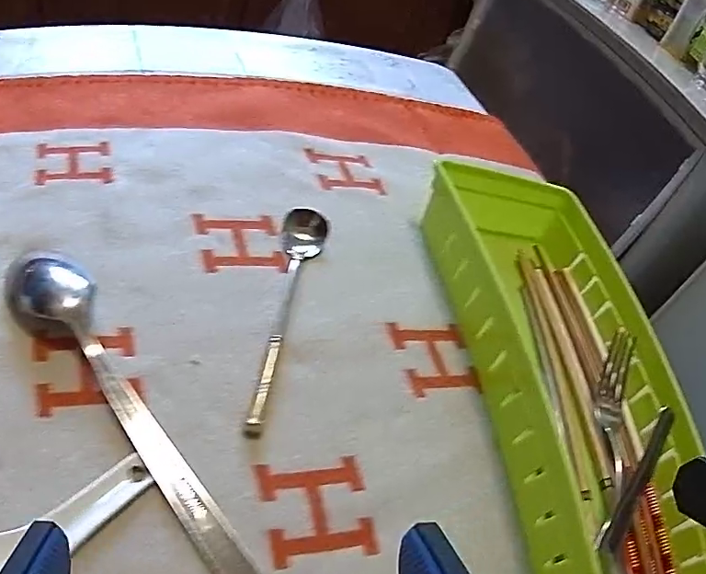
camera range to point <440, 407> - 27.5 cm
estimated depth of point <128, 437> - 20.9 cm
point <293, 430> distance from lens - 23.8 cm
